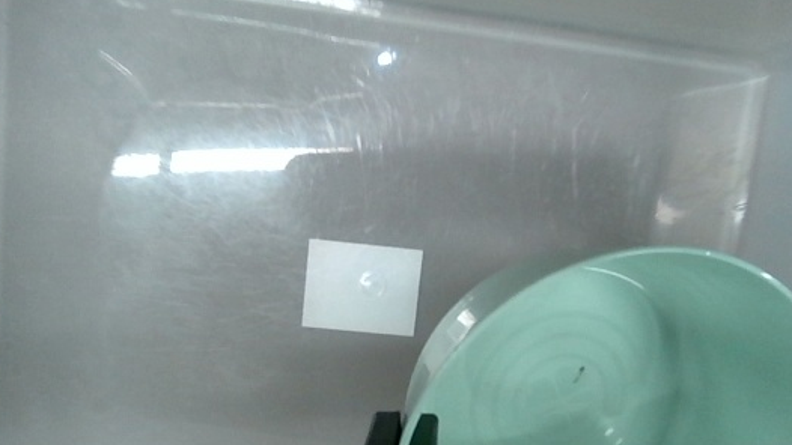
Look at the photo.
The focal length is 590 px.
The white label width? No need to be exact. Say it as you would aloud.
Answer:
Two inches
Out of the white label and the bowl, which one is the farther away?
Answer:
The white label
